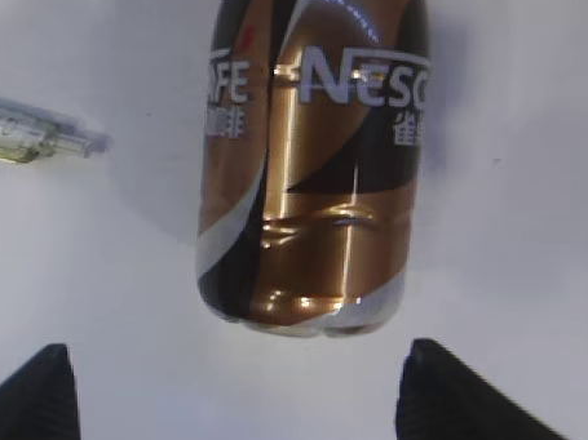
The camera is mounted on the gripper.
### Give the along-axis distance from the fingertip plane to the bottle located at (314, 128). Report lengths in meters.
0.043 m.

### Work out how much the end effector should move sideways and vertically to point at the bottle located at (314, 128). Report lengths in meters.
Right by 0.019 m / up by 0.033 m.

